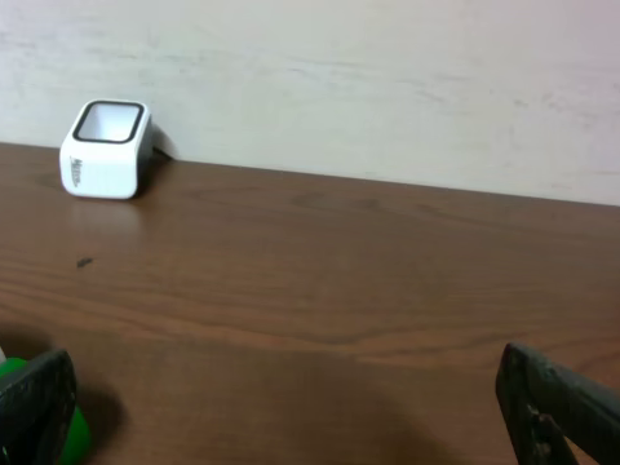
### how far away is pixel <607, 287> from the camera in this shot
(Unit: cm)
45.2

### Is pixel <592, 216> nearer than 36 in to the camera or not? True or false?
true

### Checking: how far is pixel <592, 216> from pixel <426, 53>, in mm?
323

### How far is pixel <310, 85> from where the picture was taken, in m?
0.550

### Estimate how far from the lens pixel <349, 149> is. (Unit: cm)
59.4

